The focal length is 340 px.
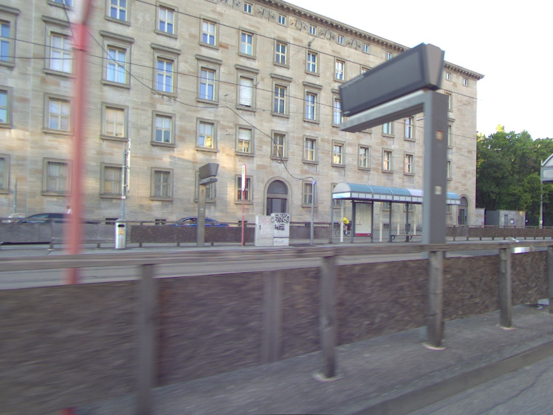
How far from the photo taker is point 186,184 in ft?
91.7

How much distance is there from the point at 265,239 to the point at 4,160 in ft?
62.1

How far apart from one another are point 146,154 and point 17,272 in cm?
1960

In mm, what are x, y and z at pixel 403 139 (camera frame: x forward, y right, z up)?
(38657, 14786, 7521)

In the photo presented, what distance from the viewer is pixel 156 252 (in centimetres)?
1173

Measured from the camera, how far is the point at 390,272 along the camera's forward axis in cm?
923

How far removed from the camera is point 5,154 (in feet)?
75.5

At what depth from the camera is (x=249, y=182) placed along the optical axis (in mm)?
30256

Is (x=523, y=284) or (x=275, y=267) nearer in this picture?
(x=523, y=284)

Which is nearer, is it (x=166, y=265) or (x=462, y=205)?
(x=166, y=265)

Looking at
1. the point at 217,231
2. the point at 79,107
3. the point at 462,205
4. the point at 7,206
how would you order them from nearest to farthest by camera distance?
1. the point at 79,107
2. the point at 217,231
3. the point at 7,206
4. the point at 462,205

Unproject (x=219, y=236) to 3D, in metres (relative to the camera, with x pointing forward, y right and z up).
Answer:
(15.06, -2.47, -1.23)

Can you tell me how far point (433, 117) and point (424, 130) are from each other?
6.6 inches

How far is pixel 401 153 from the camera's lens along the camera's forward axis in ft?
126

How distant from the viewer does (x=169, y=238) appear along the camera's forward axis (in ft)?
46.6

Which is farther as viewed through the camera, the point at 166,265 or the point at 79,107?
the point at 166,265

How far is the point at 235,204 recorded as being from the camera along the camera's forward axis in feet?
97.5

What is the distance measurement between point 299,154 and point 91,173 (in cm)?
1721

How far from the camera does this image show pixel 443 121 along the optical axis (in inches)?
151

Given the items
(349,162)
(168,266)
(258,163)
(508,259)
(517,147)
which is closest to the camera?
(508,259)

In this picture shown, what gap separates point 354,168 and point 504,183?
2973 centimetres

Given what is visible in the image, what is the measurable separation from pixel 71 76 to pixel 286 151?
30.2m

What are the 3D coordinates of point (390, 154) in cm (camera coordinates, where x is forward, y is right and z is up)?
(3761, 1280, 573)
